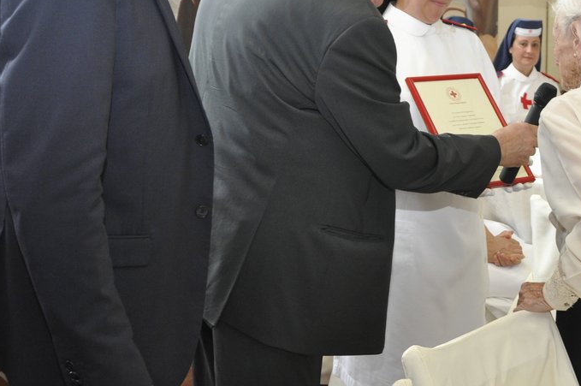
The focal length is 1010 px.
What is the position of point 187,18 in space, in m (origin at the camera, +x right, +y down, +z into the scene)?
(-0.52, -0.90, 5.23)

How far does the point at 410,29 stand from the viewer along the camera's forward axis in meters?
3.33

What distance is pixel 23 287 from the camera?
5.25 feet

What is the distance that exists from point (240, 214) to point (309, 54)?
1.12 feet

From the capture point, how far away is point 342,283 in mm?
2052

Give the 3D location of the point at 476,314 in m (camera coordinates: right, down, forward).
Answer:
(0.58, 0.38, 3.13)

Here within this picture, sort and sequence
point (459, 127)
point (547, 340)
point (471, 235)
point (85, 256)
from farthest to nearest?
point (471, 235) > point (459, 127) > point (547, 340) > point (85, 256)

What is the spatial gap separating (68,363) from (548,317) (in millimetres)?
1010

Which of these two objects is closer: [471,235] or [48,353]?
[48,353]

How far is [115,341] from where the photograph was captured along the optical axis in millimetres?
1500

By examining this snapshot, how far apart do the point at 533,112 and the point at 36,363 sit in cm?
177

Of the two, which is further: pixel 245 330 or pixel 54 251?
pixel 245 330

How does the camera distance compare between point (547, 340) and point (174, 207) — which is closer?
point (174, 207)

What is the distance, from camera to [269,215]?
79.5 inches

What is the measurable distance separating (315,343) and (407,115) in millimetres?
496

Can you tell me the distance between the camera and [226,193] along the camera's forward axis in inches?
80.9

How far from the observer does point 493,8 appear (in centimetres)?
809

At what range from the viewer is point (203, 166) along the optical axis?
165cm

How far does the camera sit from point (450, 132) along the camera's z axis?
2546 millimetres

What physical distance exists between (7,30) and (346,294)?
0.90m

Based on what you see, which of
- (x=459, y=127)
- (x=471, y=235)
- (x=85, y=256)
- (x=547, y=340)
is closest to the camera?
(x=85, y=256)

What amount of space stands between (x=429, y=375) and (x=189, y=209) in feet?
1.65

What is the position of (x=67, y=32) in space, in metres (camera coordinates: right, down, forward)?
(-0.31, -0.23, 1.44)
